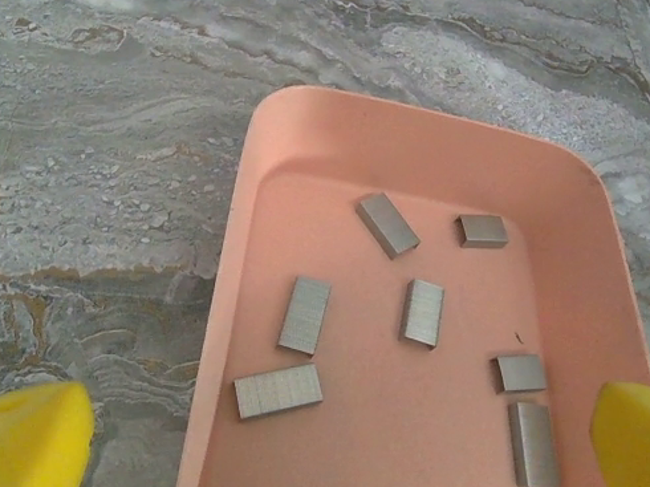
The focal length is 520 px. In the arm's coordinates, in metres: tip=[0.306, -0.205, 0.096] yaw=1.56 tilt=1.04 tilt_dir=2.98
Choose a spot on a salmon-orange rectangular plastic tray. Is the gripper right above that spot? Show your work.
Salmon-orange rectangular plastic tray: pixel (402, 451)
Going straight down, the gripper lands at: (277, 468)
Error right in the image: about 0.041 m
Error up in the image: about 0.006 m
Image right, in the arm's axes = (cos(yaw), sin(yaw)) = (cos(1.56), sin(1.56)) = (0.011, 1.000)
Image up, in the arm's axes = (-sin(yaw), cos(yaw)) = (-1.000, 0.011)
Move = error right * image right + error up * image up = 0.041 * (0.011, 1.000) + 0.006 * (-1.000, 0.011) = (-0.006, 0.041) m
New position = tip + move = (0.306, -0.205) + (-0.006, 0.041) = (0.300, -0.164) m
Length of the move = sqrt((-0.006)^2 + 0.041^2) = 0.041 m
Lined up (within 0.02 m)? 0.041 >= 0.02, so no
